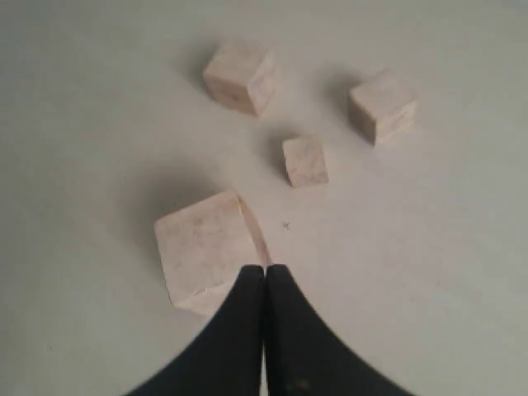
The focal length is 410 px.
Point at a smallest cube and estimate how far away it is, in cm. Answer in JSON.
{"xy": [305, 161], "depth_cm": 40.2}
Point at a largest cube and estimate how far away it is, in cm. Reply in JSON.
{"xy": [207, 260], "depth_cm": 32.7}
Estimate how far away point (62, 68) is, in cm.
61.3
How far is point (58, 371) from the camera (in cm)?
41.7
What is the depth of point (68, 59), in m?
0.618
